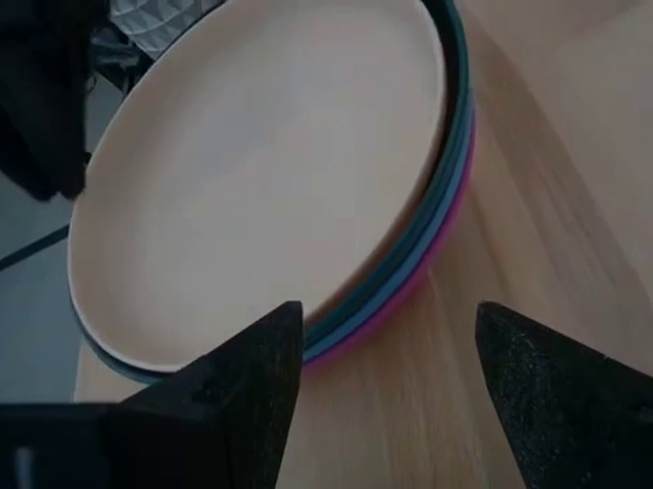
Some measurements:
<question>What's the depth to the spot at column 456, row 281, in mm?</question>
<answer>202</answer>
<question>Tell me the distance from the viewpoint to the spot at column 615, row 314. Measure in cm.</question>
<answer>16.5</answer>
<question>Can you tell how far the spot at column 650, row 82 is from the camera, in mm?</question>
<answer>195</answer>
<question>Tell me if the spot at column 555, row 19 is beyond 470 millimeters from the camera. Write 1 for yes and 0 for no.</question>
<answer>0</answer>
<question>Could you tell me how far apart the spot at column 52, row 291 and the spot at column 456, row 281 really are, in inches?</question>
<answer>79.9</answer>
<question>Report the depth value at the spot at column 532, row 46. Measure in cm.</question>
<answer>23.4</answer>
